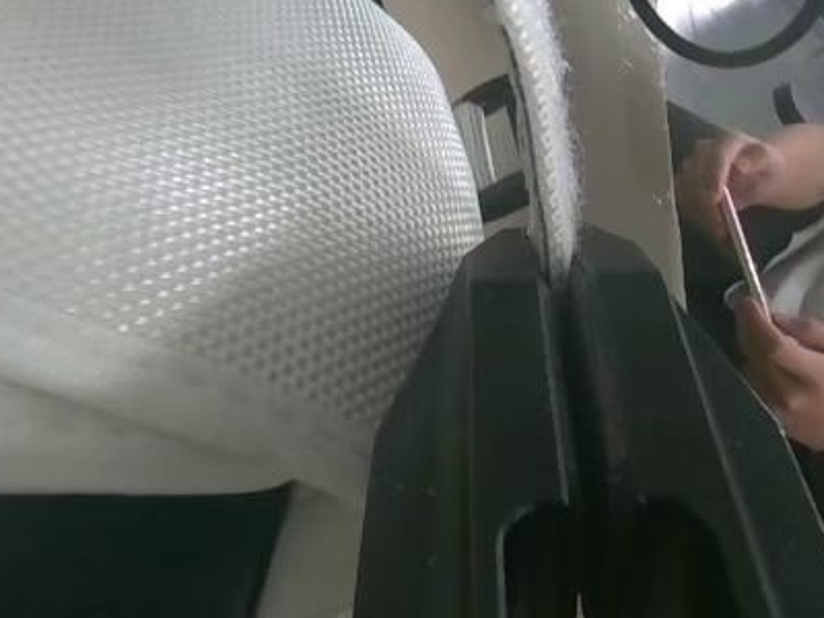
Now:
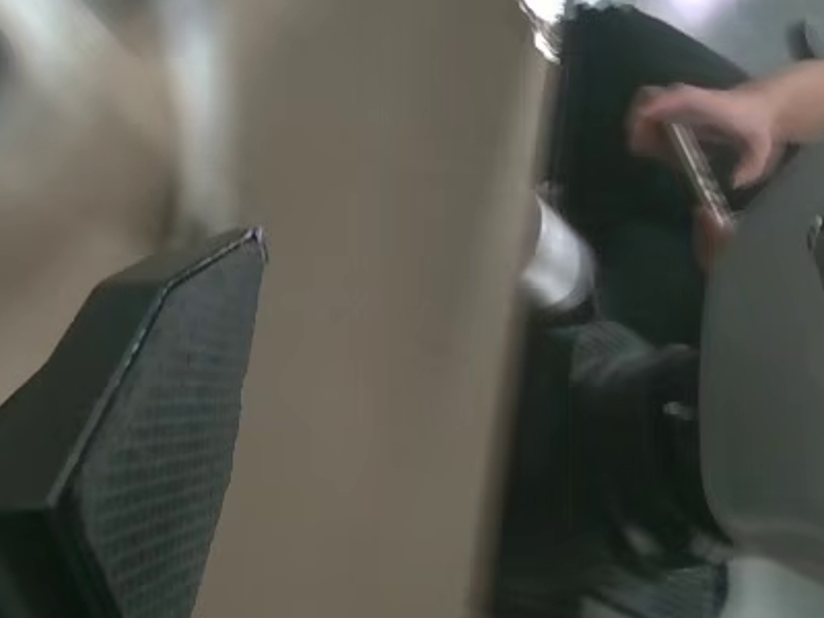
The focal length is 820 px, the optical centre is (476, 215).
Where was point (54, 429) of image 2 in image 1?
on the gripper
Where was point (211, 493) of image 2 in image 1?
on the gripper
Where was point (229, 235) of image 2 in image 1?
on the gripper
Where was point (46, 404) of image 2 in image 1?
on the gripper
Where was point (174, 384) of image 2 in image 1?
on the gripper
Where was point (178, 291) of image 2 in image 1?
on the gripper
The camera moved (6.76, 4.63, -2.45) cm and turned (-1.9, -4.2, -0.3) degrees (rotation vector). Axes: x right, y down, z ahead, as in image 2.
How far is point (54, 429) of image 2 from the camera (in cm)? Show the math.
Same point in image 1: it moves with the camera, so can't triangulate
Estimated depth ~ 6.1 cm
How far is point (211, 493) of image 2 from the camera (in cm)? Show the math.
Same point in image 1: it moves with the camera, so can't triangulate
Estimated depth ~ 8.2 cm
